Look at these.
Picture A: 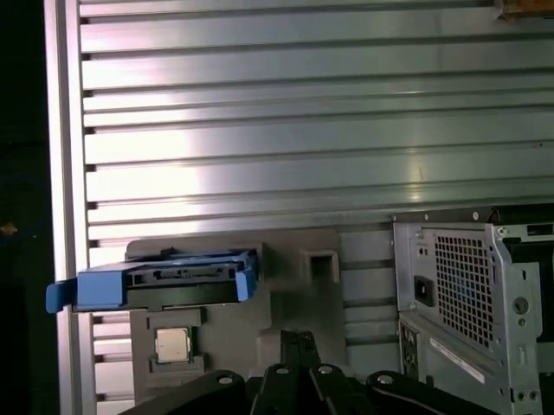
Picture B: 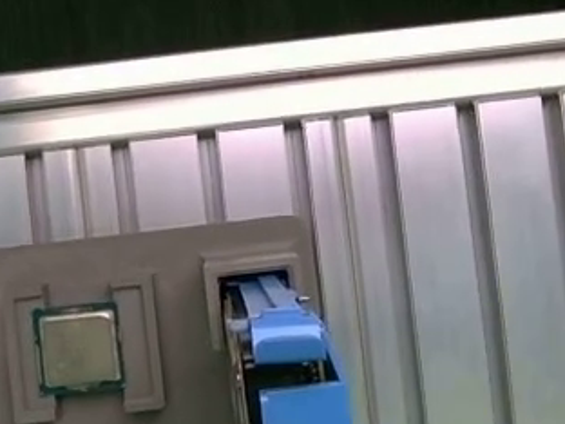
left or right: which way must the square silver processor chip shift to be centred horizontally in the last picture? Right
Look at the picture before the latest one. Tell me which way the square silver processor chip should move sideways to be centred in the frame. Right
